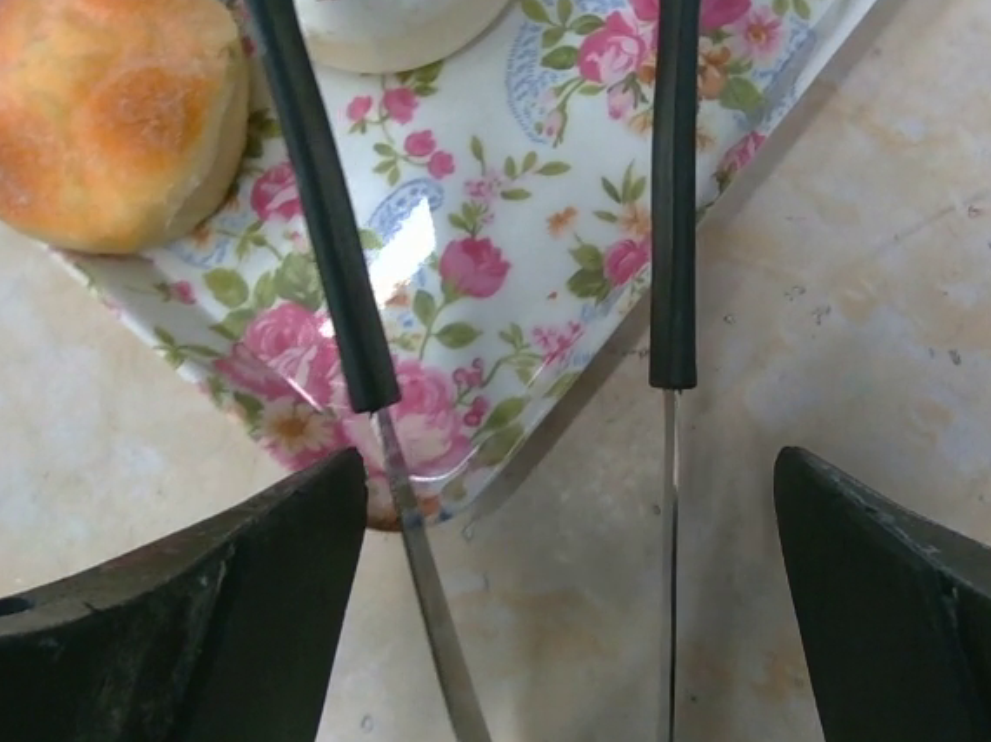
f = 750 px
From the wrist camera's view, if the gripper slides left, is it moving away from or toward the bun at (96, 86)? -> Toward.
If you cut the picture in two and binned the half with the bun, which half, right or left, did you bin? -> Left.
